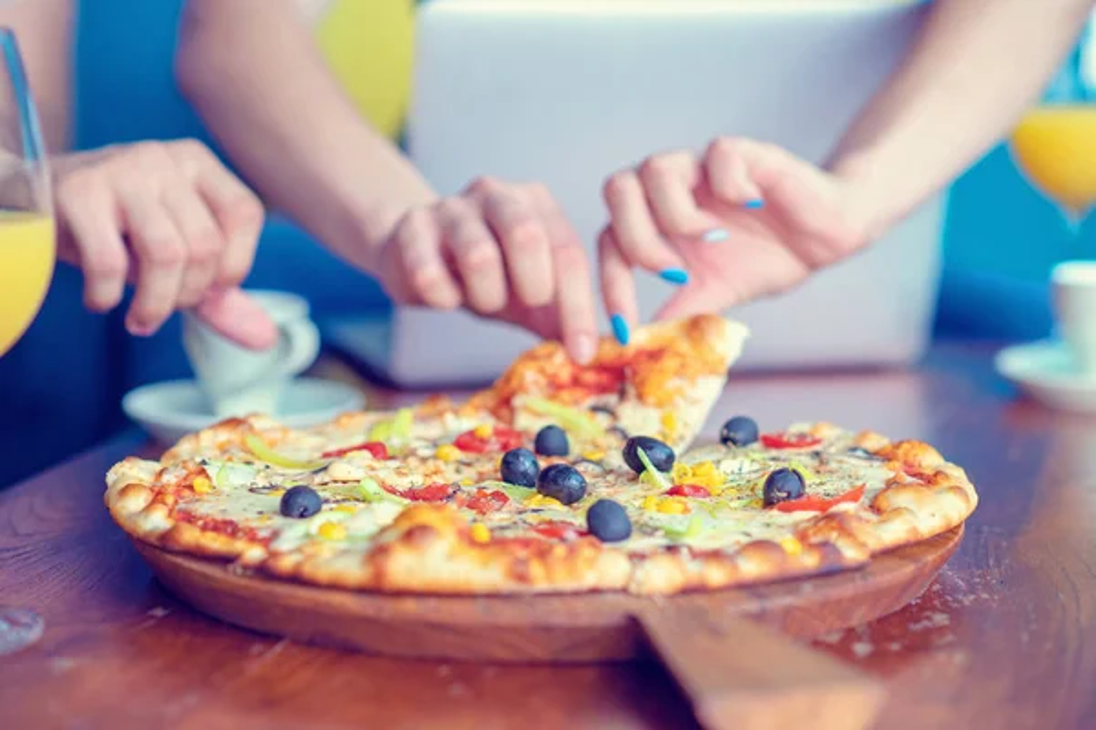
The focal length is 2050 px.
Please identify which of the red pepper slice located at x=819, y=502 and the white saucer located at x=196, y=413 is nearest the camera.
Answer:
The red pepper slice
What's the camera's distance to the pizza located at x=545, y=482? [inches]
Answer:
30.1 in
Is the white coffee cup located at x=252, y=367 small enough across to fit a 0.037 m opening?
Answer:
No
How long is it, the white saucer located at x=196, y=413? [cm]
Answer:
12.0 cm
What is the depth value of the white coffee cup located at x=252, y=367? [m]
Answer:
1.001 m
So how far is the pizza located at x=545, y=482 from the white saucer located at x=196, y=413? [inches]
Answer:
12.1 in
